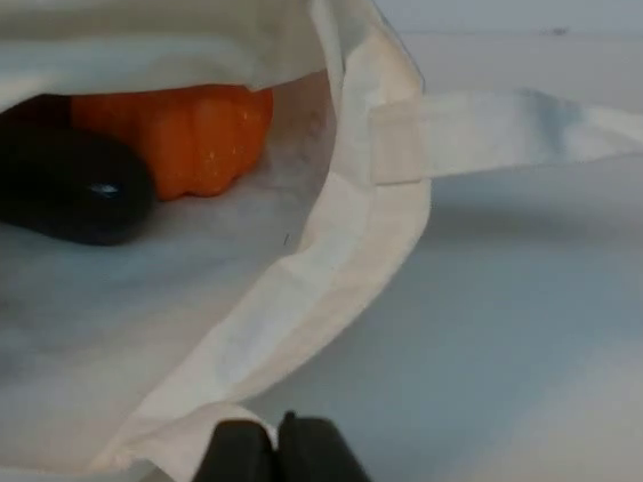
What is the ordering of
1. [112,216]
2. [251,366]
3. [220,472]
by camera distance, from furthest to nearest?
[112,216] > [251,366] > [220,472]

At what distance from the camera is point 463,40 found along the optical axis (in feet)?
1.89

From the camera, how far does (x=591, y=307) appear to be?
394mm

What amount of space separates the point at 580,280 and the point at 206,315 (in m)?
0.15

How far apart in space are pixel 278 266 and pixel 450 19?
0.30 m

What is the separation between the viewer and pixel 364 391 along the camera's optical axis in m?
0.34

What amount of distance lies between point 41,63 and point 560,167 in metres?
0.25

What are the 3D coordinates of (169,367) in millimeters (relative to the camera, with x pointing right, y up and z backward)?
(-50, -42, -342)

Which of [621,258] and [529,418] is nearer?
[529,418]

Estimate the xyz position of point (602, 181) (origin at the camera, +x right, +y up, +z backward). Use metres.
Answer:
(0.123, 0.027, -0.471)

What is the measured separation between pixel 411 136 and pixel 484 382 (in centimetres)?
9.5

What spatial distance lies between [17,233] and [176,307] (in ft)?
0.26

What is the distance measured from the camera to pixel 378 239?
1.010ft

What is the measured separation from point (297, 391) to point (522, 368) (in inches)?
3.11

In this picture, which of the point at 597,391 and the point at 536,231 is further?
the point at 536,231

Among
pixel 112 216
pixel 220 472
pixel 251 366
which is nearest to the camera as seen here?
pixel 220 472

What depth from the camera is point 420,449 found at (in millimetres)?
326

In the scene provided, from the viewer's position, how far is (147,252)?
0.39m

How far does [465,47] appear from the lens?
56.9 cm

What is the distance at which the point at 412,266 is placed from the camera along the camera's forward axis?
40.4cm

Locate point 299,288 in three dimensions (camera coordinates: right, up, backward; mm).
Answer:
(-7, -14, -313)

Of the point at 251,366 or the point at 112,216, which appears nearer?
the point at 251,366

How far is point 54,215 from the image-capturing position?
1.250 feet
